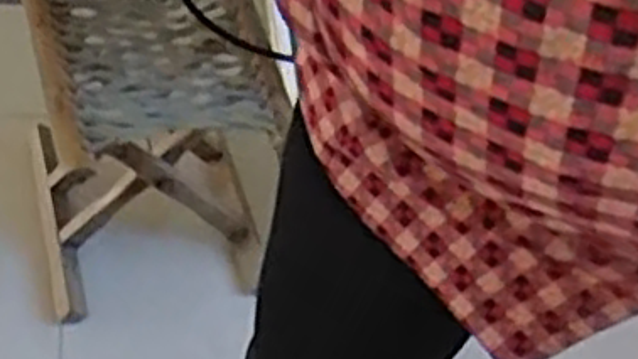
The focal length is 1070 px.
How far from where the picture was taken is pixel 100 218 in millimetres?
1352

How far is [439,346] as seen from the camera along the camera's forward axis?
2.379 ft

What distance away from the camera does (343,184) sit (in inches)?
23.06

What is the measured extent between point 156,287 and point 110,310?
0.221 feet

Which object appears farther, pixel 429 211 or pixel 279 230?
pixel 279 230

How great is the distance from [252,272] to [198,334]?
0.116m

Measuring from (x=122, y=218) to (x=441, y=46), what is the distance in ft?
3.683

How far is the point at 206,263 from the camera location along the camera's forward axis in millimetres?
1377

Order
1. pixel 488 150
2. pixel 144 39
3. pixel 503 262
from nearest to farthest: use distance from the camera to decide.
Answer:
pixel 488 150, pixel 503 262, pixel 144 39

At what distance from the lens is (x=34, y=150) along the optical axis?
148.4cm

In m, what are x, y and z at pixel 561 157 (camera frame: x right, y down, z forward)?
(0.065, -0.006, 0.302)

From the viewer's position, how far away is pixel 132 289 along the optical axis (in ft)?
4.370

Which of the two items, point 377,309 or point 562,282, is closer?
point 562,282

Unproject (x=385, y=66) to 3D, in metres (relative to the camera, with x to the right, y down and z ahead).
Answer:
(0.019, -0.033, 0.324)

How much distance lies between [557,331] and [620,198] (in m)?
0.238

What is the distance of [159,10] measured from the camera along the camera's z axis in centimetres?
125.6

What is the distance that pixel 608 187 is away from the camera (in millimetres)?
307

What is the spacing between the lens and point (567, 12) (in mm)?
257

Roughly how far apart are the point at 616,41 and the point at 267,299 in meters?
0.475

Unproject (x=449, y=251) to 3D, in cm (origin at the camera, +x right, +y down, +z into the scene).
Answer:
(6.6, 3.7, 55.9)

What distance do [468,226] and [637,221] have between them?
0.719ft

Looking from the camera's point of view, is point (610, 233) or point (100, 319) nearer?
point (610, 233)

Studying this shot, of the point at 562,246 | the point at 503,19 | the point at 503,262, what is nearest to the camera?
the point at 503,19
